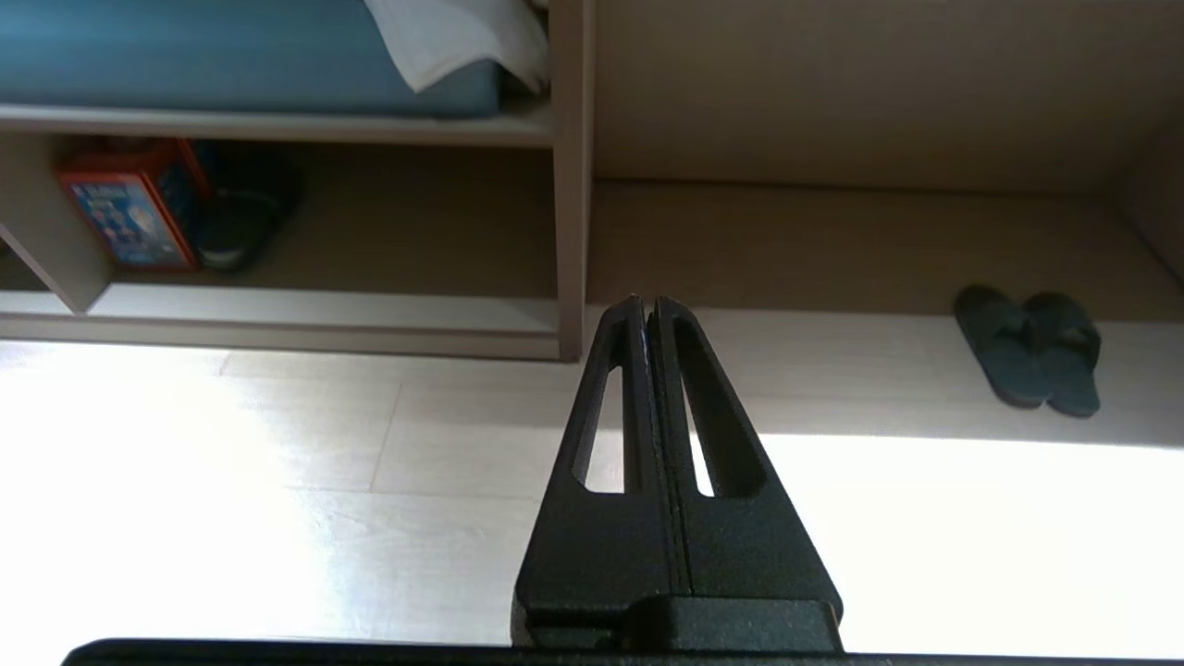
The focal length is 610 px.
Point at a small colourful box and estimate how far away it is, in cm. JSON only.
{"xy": [129, 186], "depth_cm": 90.6}
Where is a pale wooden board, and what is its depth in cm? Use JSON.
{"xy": [729, 246], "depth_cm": 120.3}
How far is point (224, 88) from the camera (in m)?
0.687
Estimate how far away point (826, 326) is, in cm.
107.3
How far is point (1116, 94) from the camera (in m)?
1.150
